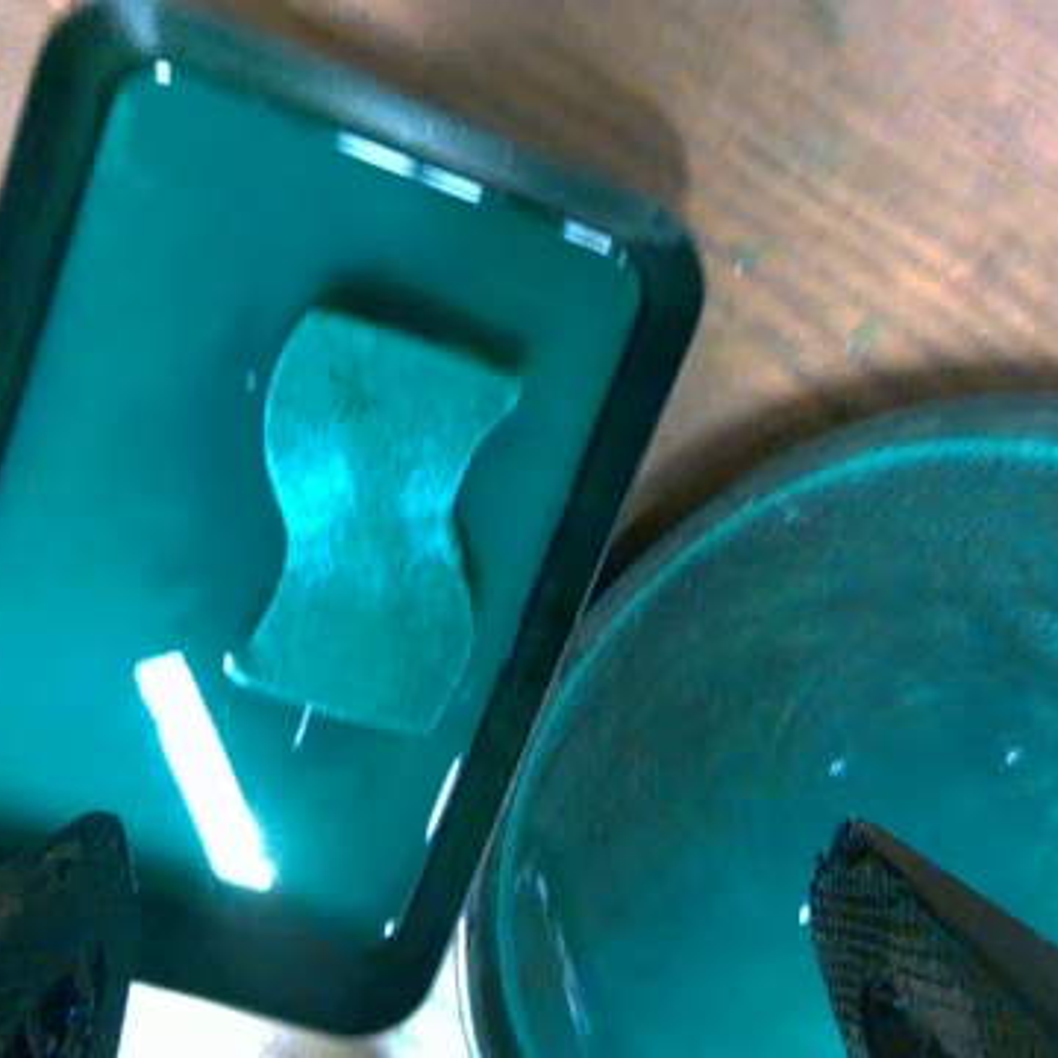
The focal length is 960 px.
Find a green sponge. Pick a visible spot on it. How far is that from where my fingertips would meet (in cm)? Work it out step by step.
Where the fingertips would meet: pixel (466, 867), depth ≈ 9.5 cm
Green sponge: pixel (389, 407), depth ≈ 27.6 cm
Ahead = object depth - fingertip depth = 27.6 - 9.5 = 18.1 cm
Right of the fingertips ≈ -2.4 cm
Down from the fingertips ≈ -6.9 cm
Straight-line distance = sqrt(ahead^2 + right^2 + down^2) = sqrt(18.1^2 + (-2.4)^2 + (-6.9)^2) = 19.5 cm
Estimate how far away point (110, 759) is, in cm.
31.7
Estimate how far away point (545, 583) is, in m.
0.316
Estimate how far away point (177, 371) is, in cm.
29.7
